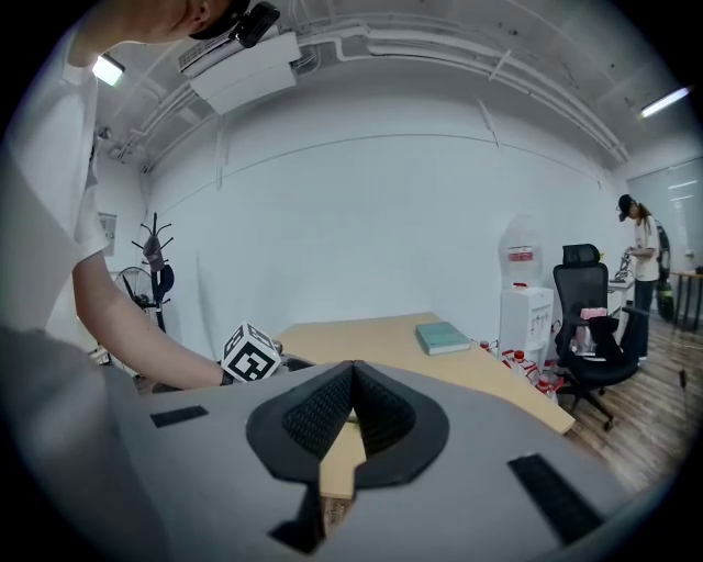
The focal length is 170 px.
[request] Where along the depth axis is the spot at (348, 213), counting from the camera?
[reply] 114.3 cm
[request] Need depth of the spot at (358, 319) from the camera.
[reply] 114.9 cm
[request] Which one is closer up, the spot at (310, 336) or the spot at (366, 163)?
[reply] The spot at (310, 336)
[request] If you measured straight from the spot at (221, 154) to the spot at (366, 163) with a ruler, what would you get?
[reply] 157.9 cm
[request] Work out how far the spot at (237, 306) is from the camera's viewpoint.
[reply] 127.3 cm
[request] Find the depth of the spot at (221, 154).
[reply] 125.4 cm
[request] How far is the spot at (237, 306) located from the spot at (222, 268)?
[reply] 38.1 cm
[request] Report the depth value at the spot at (222, 268).
[reply] 127.8 cm
